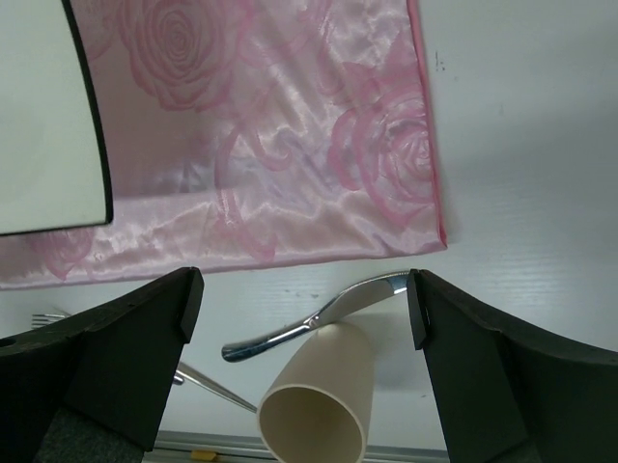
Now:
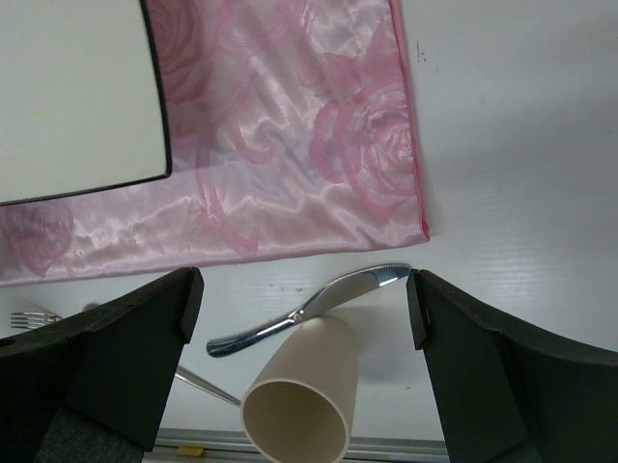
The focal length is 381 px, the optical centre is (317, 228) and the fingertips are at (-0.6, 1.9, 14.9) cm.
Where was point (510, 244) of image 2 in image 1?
[528, 253]
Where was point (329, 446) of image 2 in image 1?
[345, 453]
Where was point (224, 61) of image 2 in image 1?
[244, 70]
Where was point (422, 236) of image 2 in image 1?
[439, 244]
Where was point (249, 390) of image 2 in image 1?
[265, 395]
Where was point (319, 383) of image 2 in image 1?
[334, 389]
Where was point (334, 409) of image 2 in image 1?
[350, 416]
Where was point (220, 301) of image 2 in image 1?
[236, 306]
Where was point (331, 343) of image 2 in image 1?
[346, 350]
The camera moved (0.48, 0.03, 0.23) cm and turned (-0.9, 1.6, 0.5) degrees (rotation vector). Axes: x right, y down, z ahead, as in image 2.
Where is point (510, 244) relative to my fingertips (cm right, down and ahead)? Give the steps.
Same point in image 1: (528, 253)
Lens distortion: small
With the camera's turn undone = (528, 253) rotated by (0.9, -1.6, -0.5) degrees = (514, 245)
Shift in x = 514 - 510 = 4 px, too small to triangulate
Depth by eye ≈ 28.1 cm
Right of the camera ≈ 14.4 cm
Down from the camera ≈ 1.2 cm
From the fingertips = (right, down, depth) - fingertips = (14.4, 1.2, 28.1) - (-0.6, 1.9, 14.9) = (15.0, -0.7, 13.2) cm
Is that point where the fingertips would close? no
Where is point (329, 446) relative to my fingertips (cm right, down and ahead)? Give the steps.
Same point in image 1: (345, 453)
Lens distortion: small
With the camera's turn undone = (345, 453) rotated by (0.9, -1.6, -0.5) degrees = (336, 444)
Shift in x = 336 - 329 = 7 px, too small to triangulate
Depth by eye ≈ 26.7 cm
Right of the camera = (x - centre x) × depth / focal length = (329 - 317) × 26.7 / 381 = 0.8 cm
Down from the camera = (y - centre y) × depth / focal length = (446 - 228) × 26.7 / 381 = 15.3 cm
From the fingertips = (right, down, depth) - fingertips = (0.8, 15.3, 26.7) - (-0.6, 1.9, 14.9) = (1.4, 13.4, 11.8) cm
Is that point where the fingertips would close? no
